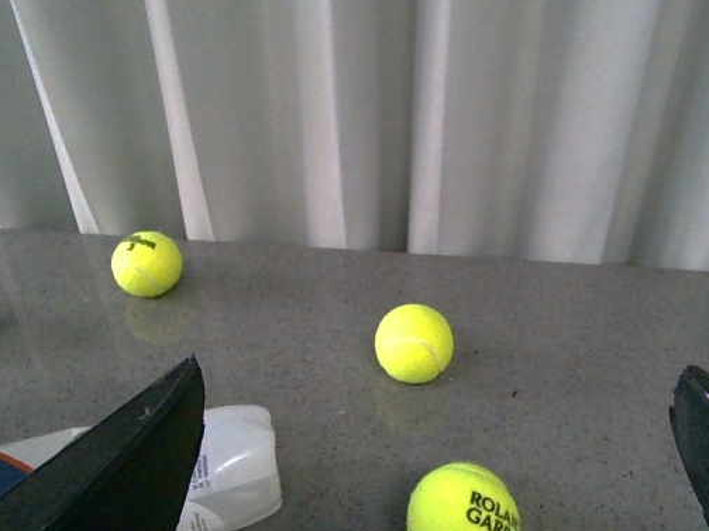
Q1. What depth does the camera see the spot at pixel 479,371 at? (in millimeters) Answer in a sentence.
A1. From the lens, the spot at pixel 479,371 is about 500 millimetres away.

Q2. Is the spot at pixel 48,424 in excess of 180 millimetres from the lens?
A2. Yes

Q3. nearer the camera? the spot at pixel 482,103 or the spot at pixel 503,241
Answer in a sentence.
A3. Out of the spot at pixel 482,103 and the spot at pixel 503,241, closest to the camera is the spot at pixel 482,103.

